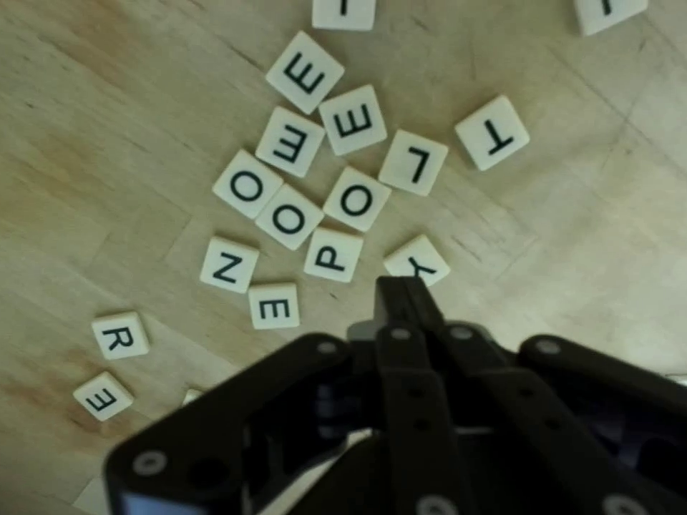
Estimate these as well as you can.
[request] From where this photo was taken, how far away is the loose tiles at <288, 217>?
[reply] 186 mm.
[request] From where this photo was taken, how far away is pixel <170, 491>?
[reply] 80 mm.
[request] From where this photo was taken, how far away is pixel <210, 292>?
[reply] 201 mm.
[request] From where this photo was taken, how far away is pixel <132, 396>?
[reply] 220 mm.
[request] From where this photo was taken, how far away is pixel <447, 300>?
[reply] 209 mm.
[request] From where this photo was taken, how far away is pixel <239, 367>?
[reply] 217 mm.
